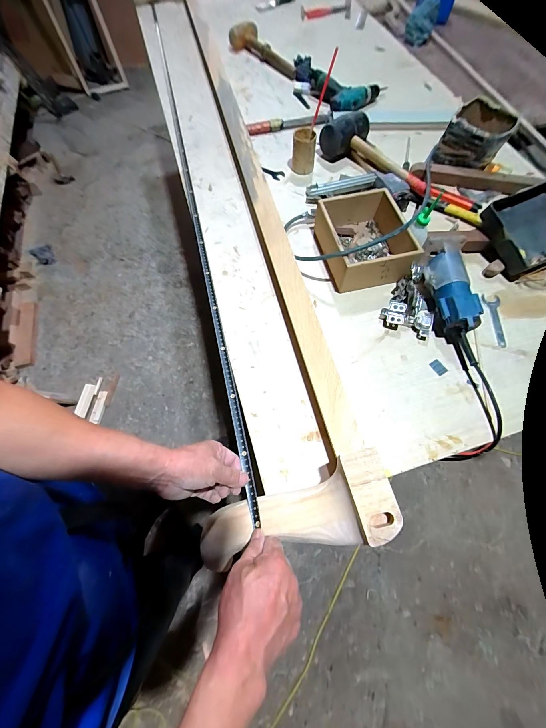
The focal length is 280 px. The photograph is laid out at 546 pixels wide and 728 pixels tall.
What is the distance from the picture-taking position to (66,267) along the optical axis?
159.8cm

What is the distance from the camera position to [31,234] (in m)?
1.67

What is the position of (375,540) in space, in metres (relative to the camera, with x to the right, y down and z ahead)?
(0.126, 0.216, 0.340)

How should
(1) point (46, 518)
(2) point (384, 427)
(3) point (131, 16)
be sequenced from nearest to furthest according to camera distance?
(1) point (46, 518)
(2) point (384, 427)
(3) point (131, 16)

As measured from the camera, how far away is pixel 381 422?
1.706 feet

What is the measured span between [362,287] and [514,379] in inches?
13.68

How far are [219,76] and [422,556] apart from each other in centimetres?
178.3

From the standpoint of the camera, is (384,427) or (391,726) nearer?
(384,427)

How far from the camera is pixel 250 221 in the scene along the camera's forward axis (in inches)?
27.76

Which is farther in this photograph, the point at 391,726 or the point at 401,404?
the point at 391,726

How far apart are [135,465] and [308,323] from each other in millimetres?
372

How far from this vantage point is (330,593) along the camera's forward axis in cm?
103.5

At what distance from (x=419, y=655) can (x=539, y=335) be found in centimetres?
110.0

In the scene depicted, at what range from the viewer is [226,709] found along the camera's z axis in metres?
0.23

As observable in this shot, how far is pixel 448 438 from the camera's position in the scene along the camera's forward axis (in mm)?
498

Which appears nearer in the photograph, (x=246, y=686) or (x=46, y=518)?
(x=246, y=686)

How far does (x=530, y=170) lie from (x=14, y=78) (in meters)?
2.60

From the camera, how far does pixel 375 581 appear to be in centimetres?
103.4

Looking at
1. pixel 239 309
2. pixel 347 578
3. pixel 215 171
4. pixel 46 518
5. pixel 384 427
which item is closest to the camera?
pixel 46 518

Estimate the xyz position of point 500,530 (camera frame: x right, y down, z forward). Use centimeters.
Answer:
(88.5, 64.8, 108.4)

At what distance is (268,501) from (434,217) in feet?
2.63

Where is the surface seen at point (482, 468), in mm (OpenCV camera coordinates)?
(860, 428, 1144)

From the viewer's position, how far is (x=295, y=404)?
531mm
